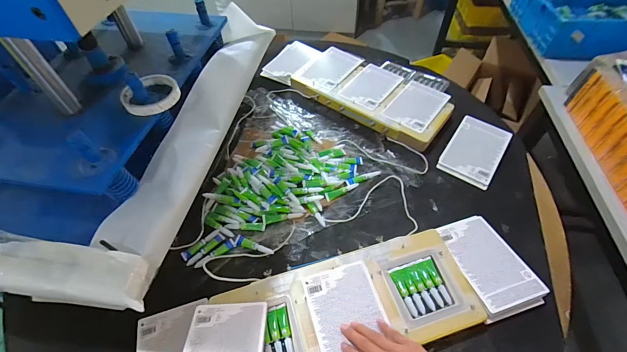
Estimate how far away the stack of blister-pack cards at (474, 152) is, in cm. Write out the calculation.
Edges: (487, 123), (461, 179)
True span: about 15.0 cm
Span in pixels = sqrt((487 - 461)^2 + (179 - 123)^2) = 62 px
Focal length: about 300 px
Depth = focal length * true span / span in pixels = 300 * 15.0 / 62 = 72.6 cm
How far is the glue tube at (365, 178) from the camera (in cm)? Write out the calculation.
Edges: (346, 183), (380, 171)
True span: about 8.1 cm
Span in pixels = sqrt((380 - 346)^2 + (183 - 171)^2) = 36 px
Depth = focal length * true span / span in pixels = 300 * 8.1 / 36 = 67.5 cm
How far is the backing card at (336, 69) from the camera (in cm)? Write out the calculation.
Edges: (313, 86), (348, 52)
True span: about 14.5 cm
Span in pixels = sqrt((348 - 313)^2 + (86 - 52)^2) = 49 px
Depth = focal length * true span / span in pixels = 300 * 14.5 / 49 = 88.8 cm
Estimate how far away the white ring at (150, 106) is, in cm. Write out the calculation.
Edges: (119, 95), (180, 95)
True span: about 10.3 cm
Span in pixels = 180 - 119 = 61 px
Depth = focal length * true span / span in pixels = 300 * 10.3 / 61 = 50.7 cm
